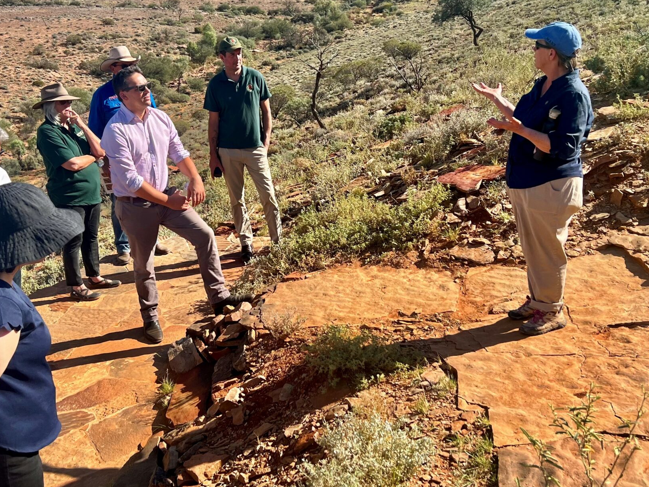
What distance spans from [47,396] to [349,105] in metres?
17.0

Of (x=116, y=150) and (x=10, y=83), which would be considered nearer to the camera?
(x=116, y=150)

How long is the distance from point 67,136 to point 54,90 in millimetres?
380

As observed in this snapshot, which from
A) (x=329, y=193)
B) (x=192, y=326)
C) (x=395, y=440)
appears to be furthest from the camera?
(x=329, y=193)

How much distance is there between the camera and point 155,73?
2677cm

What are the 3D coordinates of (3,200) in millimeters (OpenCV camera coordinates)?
(-990, -135, 1744)

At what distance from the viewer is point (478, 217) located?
504 cm

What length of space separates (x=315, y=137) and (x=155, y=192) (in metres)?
10.2

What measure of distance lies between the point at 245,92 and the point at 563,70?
9.15 feet

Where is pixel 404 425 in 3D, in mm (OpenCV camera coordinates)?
(387, 873, 2829)

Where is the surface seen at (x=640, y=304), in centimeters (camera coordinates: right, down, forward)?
(198, 38, 360)

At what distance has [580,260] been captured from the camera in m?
4.20

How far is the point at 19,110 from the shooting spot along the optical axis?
929 inches

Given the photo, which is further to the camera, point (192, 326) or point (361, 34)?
point (361, 34)

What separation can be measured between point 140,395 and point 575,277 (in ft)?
10.2

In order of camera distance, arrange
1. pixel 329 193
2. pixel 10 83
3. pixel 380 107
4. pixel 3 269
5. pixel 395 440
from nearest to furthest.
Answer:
pixel 3 269 → pixel 395 440 → pixel 329 193 → pixel 380 107 → pixel 10 83

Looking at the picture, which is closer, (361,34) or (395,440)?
(395,440)

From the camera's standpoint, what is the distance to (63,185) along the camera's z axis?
469cm

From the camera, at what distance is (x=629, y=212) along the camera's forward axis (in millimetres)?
4575

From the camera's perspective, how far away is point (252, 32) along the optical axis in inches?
1441

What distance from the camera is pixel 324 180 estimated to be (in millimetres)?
7038

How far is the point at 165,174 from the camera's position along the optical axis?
159 inches

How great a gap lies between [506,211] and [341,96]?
1572cm
